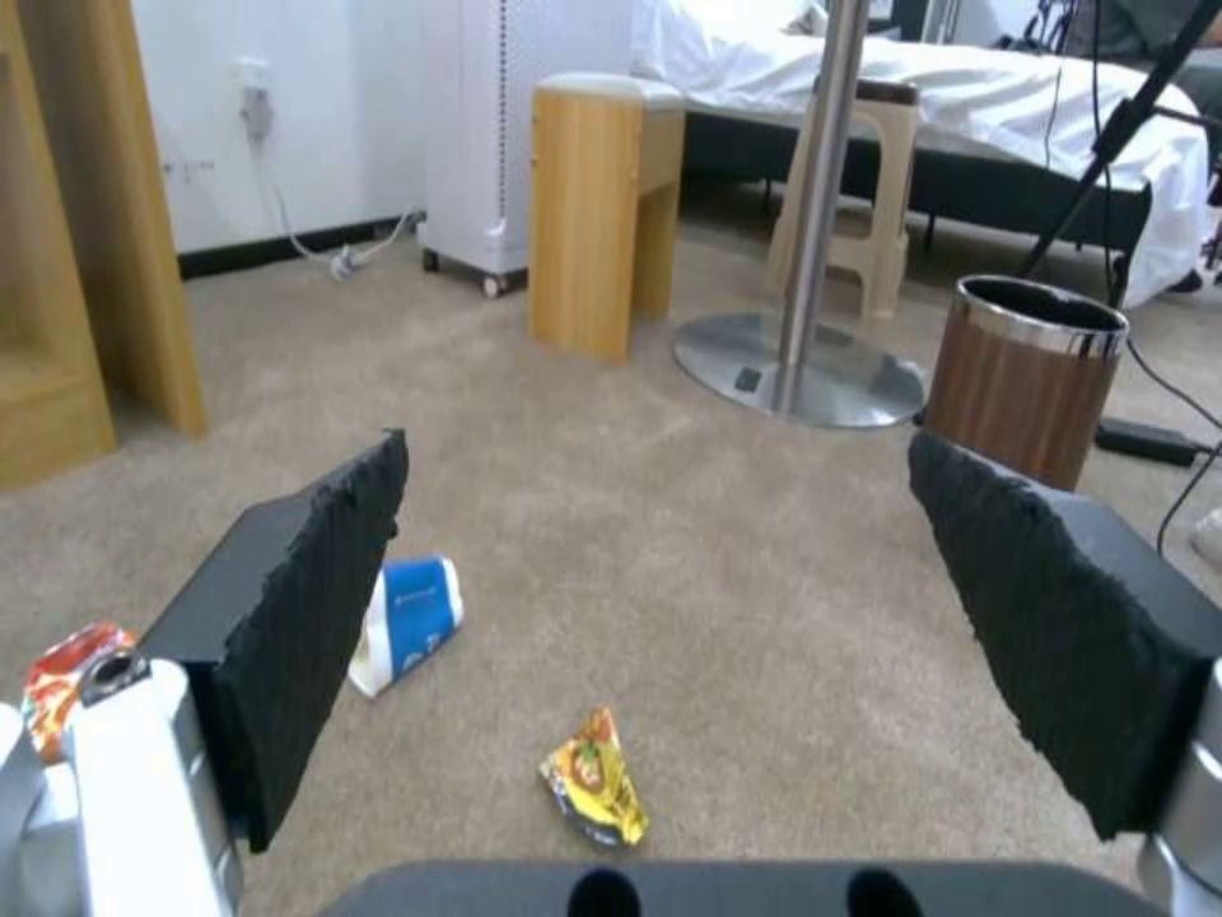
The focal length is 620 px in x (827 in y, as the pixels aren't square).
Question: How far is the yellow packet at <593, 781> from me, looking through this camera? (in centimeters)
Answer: Approximately 52.9 centimeters.

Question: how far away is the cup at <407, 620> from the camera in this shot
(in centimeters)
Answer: I'd estimate 61.6 centimeters.

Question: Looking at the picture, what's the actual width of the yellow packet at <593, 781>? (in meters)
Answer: My estimate is 0.063 meters.

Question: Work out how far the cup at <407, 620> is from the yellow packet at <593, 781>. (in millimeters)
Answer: Best guess: 226 millimeters.

